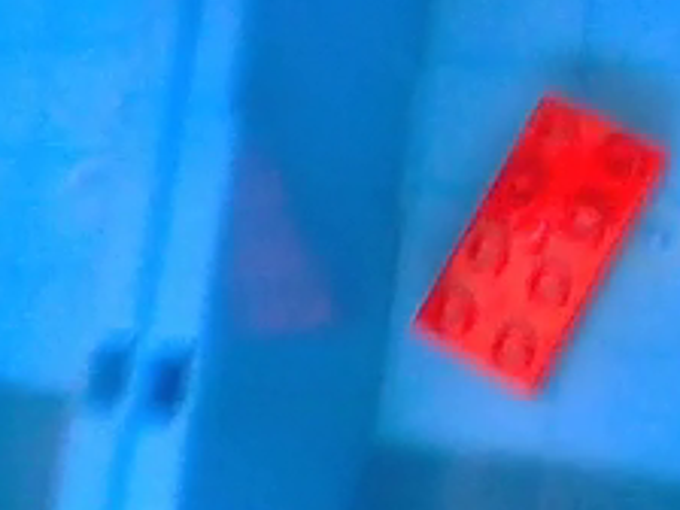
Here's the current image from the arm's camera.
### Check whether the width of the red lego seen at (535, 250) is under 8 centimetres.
yes

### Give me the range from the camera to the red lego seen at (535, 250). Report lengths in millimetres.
It's 277 millimetres away.

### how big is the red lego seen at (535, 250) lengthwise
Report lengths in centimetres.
Roughly 6.4 centimetres.

